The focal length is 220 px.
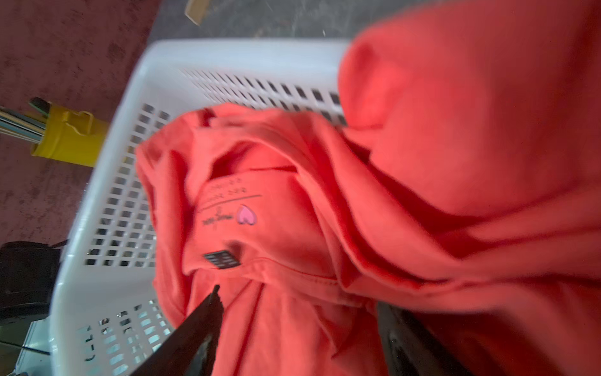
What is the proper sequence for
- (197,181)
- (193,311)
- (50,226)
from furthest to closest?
(50,226) → (197,181) → (193,311)

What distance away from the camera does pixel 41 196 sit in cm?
48.3

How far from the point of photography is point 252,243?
0.12 metres

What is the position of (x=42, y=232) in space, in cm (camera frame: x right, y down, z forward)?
(-61.8, 10.1, 50.5)

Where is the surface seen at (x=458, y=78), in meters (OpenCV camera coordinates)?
(0.039, -0.025, 0.053)

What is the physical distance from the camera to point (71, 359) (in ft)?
0.56

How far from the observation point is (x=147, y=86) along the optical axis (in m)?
0.18

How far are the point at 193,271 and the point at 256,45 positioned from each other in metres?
0.14

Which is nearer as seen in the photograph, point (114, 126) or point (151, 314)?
point (114, 126)

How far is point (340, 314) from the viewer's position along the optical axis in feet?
0.35

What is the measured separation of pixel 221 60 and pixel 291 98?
54 mm

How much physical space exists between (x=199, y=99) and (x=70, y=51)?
19.56 inches

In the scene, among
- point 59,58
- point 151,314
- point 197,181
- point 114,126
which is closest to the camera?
point 197,181

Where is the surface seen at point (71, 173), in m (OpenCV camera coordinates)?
(-0.553, -0.033, 0.508)

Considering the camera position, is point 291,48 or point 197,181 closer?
point 291,48

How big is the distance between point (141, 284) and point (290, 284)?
0.21 m

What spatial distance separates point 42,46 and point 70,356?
562 millimetres

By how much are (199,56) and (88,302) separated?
22.9 cm

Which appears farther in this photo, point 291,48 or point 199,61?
point 199,61

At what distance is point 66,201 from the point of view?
51.8cm

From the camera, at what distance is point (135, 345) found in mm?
194

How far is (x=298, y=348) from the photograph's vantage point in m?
0.11

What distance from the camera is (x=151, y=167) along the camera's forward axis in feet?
0.55
